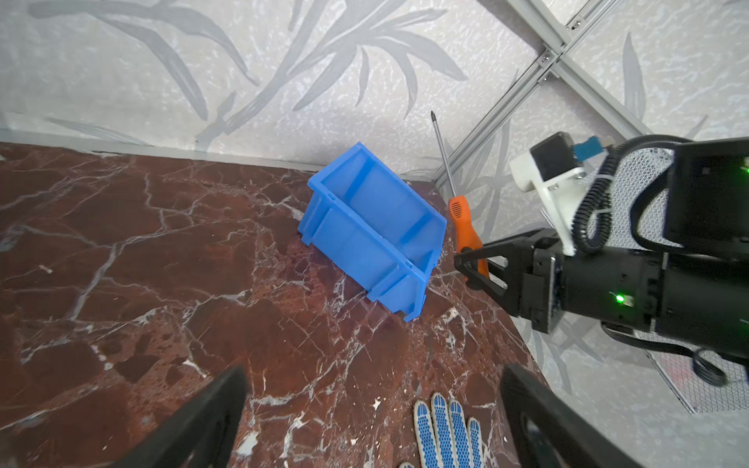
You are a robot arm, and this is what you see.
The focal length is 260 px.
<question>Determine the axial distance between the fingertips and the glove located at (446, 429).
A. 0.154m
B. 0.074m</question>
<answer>A</answer>
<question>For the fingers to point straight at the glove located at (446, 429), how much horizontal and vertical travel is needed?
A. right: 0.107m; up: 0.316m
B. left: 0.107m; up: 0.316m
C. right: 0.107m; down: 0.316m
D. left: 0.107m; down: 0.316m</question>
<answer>C</answer>
